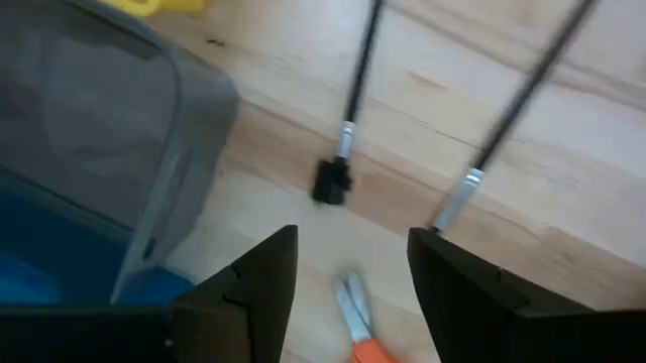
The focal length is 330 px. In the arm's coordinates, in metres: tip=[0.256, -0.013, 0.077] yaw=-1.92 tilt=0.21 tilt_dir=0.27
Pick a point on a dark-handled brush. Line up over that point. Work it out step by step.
Dark-handled brush: pixel (333, 182)
Spot straight below the gripper: (359, 186)
Error right in the image ~ -0.015 m
Error up in the image ~ 0.002 m
Image right, in the arm's axes = (cos(yaw), sin(yaw)) = (cos(-1.92), sin(-1.92)) = (-0.342, -0.940)
Image up, in the arm's axes = (-sin(yaw), cos(yaw)) = (0.940, -0.342)
Move = error right * image right + error up * image up = -0.015 * (-0.342, -0.940) + 0.002 * (0.940, -0.342) = (0.007, 0.013) m
New position = tip + move = (0.256, -0.013) + (0.007, 0.013) = (0.263, 0.000) m
Length of the move = sqrt(0.007**2 + 0.013**2) = 0.015 m
Lined up before the move (within 0.02 m)? 0.015 < 0.02, so yes
